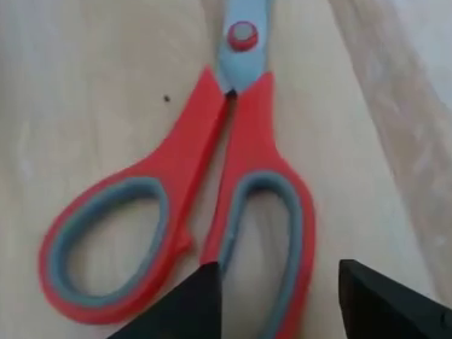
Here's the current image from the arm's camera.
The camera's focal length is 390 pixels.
Prompt: How much does the wrist need to advance for the fingertips to be even with the red-handled scissors @ (175, 173)?
Response: 0.9 inches forward.

Prompt: vertical distance from gripper axis to the red-handled scissors @ (175, 173) (tool frame)?
Response: Go 0.9 inches up.

Prompt: Could you tell me how far to the left or right the red-handled scissors @ (175, 173) is from the fingers?
Response: About 1.2 inches to the left.

